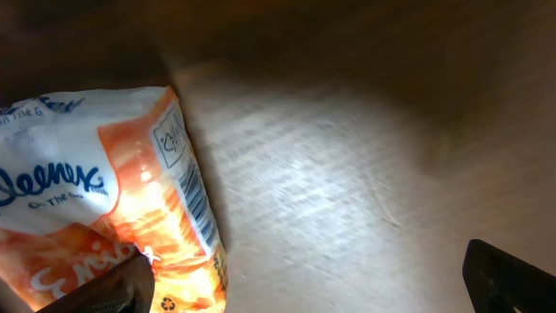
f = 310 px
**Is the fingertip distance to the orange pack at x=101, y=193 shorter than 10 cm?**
Yes

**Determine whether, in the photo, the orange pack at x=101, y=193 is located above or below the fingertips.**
Above

